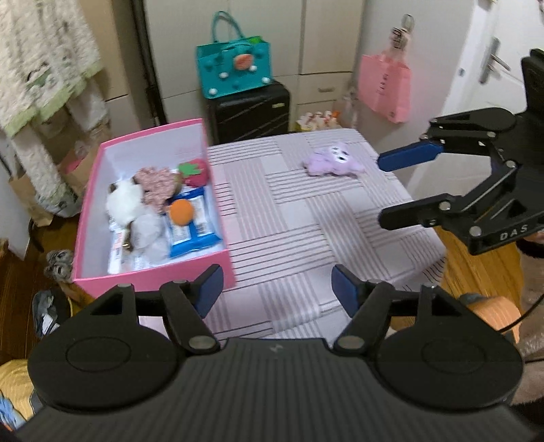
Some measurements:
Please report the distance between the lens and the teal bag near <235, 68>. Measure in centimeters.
It's 88.7 cm away.
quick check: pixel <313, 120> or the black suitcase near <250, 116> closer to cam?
The black suitcase near <250, 116>, by the look of it.
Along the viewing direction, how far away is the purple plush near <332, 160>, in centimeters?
Somewhere near 49.2 cm.
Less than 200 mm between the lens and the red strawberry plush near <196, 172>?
No.
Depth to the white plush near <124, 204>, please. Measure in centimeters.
About 36.6 cm from the camera.
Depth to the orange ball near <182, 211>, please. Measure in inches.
14.8 in from the camera.
